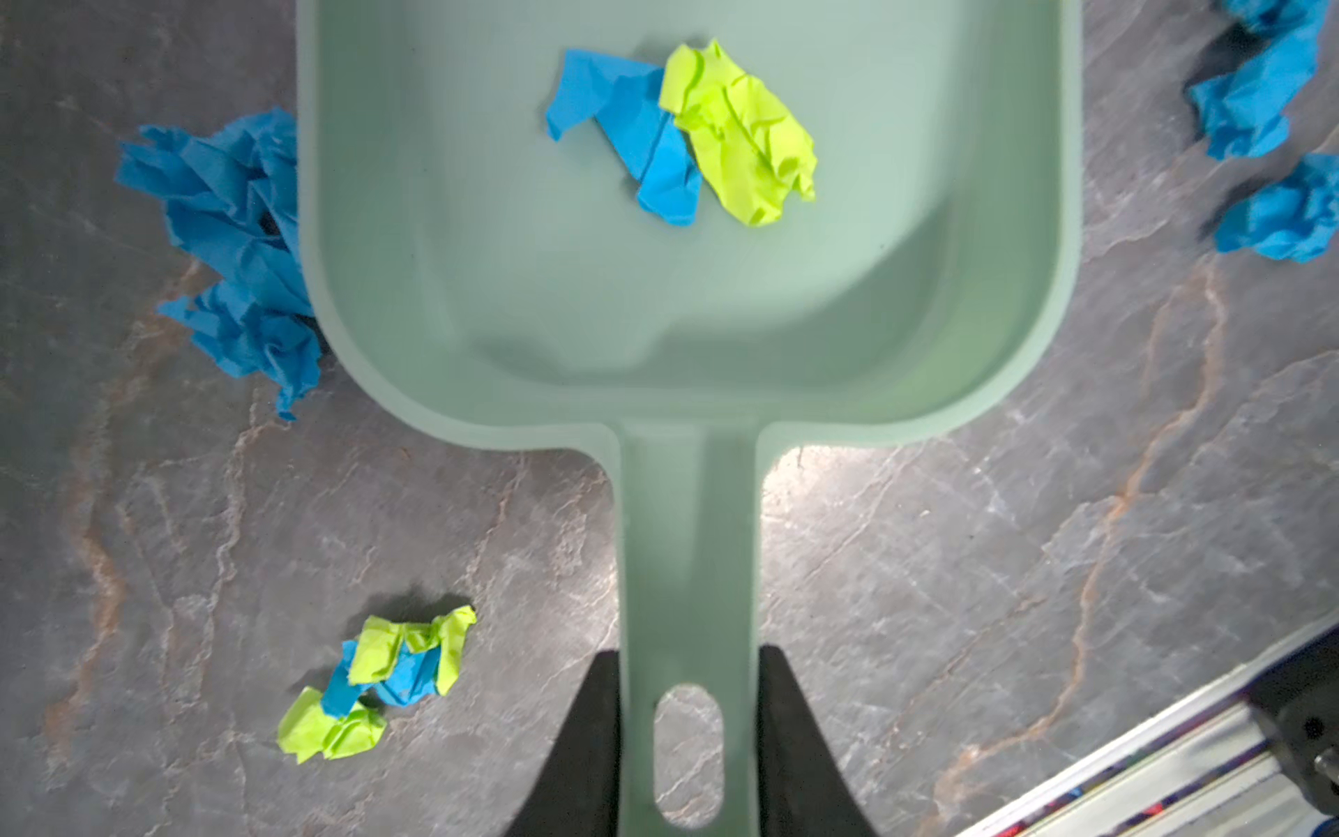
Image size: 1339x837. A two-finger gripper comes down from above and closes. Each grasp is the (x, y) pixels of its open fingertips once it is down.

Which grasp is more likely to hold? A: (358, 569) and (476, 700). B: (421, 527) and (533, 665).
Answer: A

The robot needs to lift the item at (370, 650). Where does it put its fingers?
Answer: [[376, 577], [434, 708]]

